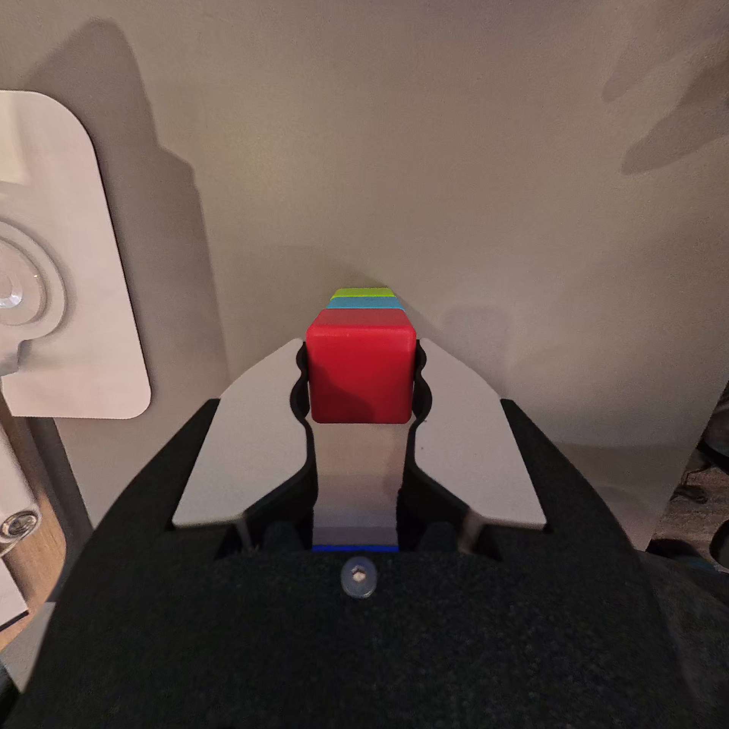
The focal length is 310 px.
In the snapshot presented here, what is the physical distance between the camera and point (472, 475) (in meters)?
0.069

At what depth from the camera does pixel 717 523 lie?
1284 mm

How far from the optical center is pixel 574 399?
262 millimetres

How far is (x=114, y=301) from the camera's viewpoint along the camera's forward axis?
0.752 ft

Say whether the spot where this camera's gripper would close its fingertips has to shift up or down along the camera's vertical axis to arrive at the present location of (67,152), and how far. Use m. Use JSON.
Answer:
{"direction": "up", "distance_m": 0.126}

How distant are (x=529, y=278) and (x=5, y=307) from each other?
384 millimetres

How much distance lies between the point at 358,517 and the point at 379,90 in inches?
13.61

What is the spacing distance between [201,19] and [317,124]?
0.081m

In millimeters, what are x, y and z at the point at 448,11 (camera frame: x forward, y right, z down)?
(175, 48, -202)

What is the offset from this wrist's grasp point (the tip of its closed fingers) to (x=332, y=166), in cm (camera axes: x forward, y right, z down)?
(5.9, -2.0, -12.1)

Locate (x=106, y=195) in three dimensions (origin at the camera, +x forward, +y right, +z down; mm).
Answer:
(208, -176, -115)

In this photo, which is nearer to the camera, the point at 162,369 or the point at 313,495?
the point at 313,495

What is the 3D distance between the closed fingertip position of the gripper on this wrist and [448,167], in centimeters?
14.6

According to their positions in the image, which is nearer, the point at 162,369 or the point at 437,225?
the point at 437,225

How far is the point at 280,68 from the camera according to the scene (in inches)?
7.26

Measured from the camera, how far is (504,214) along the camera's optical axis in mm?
212

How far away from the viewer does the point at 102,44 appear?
0.180 metres

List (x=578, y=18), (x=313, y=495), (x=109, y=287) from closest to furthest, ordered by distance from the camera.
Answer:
1. (x=313, y=495)
2. (x=578, y=18)
3. (x=109, y=287)

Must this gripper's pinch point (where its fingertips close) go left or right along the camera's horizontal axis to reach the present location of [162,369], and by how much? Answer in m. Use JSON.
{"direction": "left", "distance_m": 0.165}

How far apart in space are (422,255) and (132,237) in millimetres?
207

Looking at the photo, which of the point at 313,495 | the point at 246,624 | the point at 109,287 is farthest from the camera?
the point at 109,287

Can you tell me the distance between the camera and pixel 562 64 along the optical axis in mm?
183

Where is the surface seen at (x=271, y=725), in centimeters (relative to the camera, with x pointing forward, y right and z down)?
(3.6, -1.1, 4.3)

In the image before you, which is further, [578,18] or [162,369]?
[162,369]

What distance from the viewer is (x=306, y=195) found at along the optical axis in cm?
20.8

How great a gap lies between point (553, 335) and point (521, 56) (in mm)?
180

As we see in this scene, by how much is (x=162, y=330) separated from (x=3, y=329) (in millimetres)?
114
